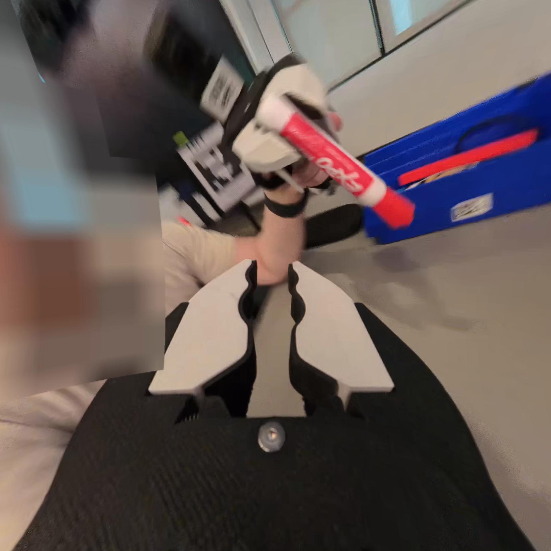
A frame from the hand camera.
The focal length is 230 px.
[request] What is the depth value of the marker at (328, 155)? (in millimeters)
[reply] Roughly 140 millimeters.
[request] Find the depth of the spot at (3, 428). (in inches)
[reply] It's about 9.6 inches away.
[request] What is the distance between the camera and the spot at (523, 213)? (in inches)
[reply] I'd estimate 13.2 inches.
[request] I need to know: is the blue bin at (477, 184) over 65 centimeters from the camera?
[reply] No
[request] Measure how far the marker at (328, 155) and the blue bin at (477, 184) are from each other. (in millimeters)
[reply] About 312 millimeters.
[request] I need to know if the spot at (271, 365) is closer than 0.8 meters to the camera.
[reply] Yes
